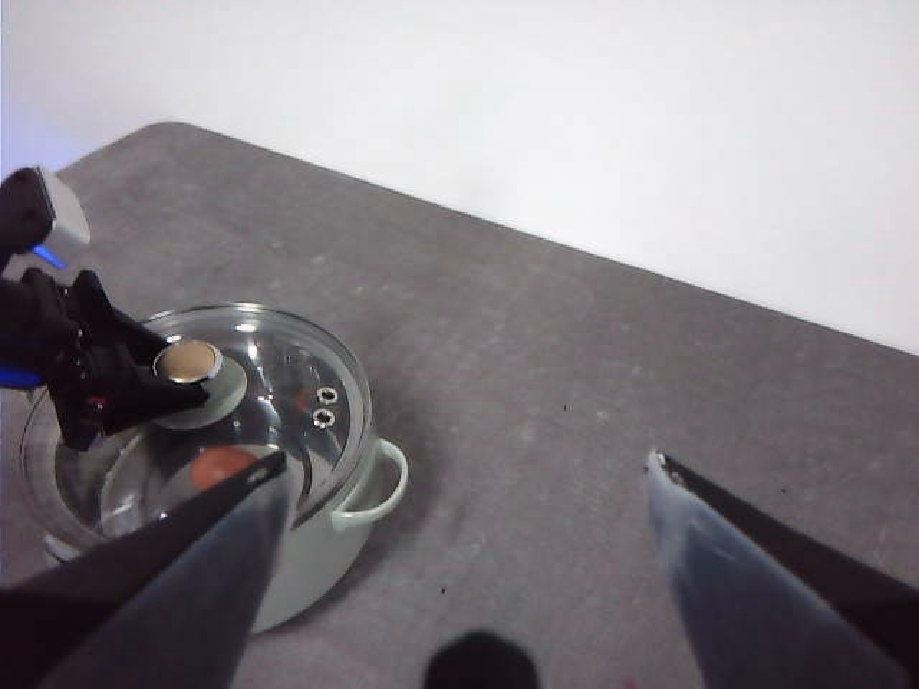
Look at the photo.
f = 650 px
**Question:** I want to add a text label beside the small reddish-brown egg at x=216, y=465 on its side facing the gripper. Should it go to the left or right of the small reddish-brown egg at x=216, y=465? Format: JSON
**Answer:** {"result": "right"}

**Question:** If you were moving the lid at x=305, y=405 instead, would you move it left or right, as the camera sees it, to put it dead centre? Format: JSON
**Answer:** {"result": "right"}

